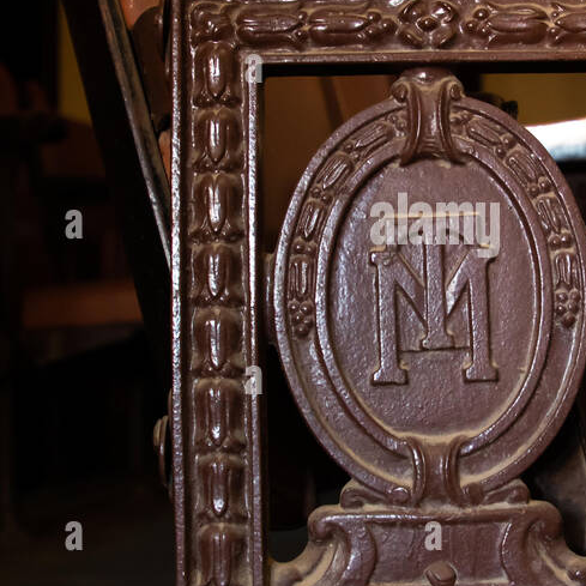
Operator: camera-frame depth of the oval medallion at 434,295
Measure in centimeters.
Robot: Roughly 68.9 centimeters.
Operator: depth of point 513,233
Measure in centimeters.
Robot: Roughly 69.4 centimeters.
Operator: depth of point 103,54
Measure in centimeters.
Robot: Roughly 77.9 centimeters.
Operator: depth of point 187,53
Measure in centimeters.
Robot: Roughly 68.1 centimeters.
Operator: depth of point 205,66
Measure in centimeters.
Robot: Roughly 68.2 centimeters.
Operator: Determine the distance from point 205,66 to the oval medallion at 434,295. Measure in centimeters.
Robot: Roughly 16.0 centimeters in a straight line.
